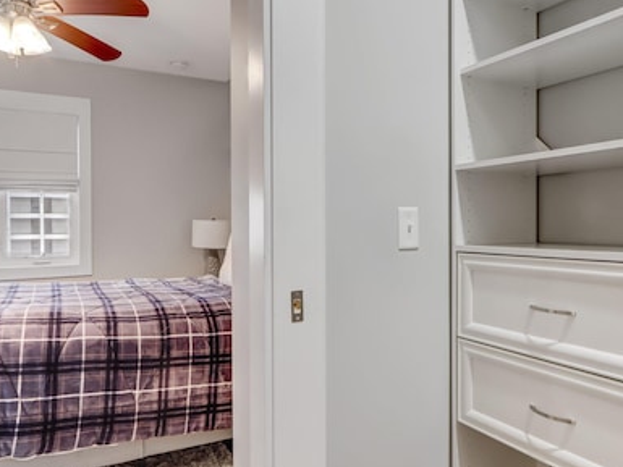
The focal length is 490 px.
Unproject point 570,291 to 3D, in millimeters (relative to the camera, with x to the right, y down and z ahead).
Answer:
(618, 139, 1197)

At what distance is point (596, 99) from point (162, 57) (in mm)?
3270

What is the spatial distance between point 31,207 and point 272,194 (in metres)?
3.52

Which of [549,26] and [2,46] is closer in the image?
[549,26]

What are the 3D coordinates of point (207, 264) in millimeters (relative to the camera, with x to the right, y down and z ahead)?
(-952, 280, 4504)

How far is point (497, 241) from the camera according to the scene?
1540 mm

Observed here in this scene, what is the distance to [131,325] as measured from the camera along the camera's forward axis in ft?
6.79

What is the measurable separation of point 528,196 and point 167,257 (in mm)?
3393

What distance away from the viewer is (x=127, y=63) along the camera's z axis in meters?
4.01

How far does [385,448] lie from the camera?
1.36 m

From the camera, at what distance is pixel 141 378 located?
2.03 meters

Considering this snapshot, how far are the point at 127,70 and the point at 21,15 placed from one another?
1787mm

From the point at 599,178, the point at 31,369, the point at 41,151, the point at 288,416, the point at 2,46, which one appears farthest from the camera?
the point at 41,151

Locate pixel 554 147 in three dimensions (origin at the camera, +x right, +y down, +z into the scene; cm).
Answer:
(77, -27, 159)

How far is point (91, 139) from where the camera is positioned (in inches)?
157

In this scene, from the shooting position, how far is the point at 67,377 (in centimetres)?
193

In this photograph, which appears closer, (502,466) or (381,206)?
(381,206)

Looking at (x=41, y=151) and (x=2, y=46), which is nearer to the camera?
(x=2, y=46)

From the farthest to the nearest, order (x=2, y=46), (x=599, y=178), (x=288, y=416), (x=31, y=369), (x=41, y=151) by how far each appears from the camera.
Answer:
(x=41, y=151)
(x=2, y=46)
(x=31, y=369)
(x=599, y=178)
(x=288, y=416)

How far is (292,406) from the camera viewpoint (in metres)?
1.18

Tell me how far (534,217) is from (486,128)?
14.2 inches

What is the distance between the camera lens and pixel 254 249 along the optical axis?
3.82 feet

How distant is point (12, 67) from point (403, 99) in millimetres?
3570
